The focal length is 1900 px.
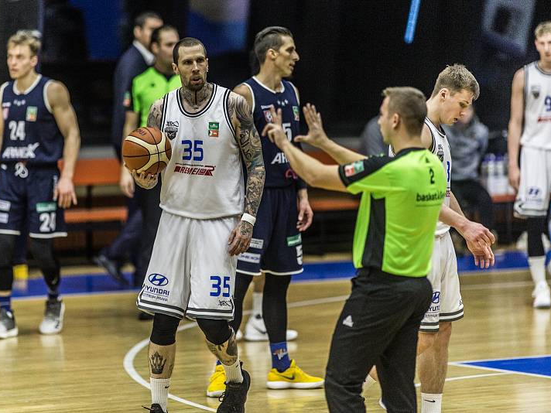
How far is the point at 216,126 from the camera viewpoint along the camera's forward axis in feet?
33.3

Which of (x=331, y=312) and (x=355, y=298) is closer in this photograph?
(x=355, y=298)

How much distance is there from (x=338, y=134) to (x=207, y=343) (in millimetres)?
17298

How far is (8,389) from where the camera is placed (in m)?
12.0

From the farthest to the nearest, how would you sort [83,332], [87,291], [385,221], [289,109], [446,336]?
[87,291]
[83,332]
[289,109]
[446,336]
[385,221]

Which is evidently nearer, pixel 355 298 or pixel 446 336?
pixel 355 298

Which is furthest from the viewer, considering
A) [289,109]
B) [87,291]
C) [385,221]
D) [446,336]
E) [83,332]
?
[87,291]

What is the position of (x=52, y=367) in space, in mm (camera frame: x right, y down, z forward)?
(-1556, 1125, 13215)

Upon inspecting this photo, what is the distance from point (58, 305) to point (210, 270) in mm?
5874

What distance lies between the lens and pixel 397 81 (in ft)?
61.0

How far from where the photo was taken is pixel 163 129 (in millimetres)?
10197

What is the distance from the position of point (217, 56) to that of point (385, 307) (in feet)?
60.1

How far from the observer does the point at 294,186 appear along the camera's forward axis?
12.7 m

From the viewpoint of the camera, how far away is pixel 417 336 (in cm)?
844

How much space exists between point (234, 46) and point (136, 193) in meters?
7.85

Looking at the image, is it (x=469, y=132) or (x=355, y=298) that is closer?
(x=355, y=298)

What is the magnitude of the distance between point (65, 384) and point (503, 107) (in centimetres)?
1599

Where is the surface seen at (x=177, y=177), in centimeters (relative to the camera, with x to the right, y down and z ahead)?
(-53, -16, 1019)

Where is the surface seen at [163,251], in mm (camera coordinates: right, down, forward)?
(-597, 242, 10118)

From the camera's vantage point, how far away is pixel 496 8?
18280 mm

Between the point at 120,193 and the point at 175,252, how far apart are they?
48.3ft

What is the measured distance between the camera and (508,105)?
26.9 meters

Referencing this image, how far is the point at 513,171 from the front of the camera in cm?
1700
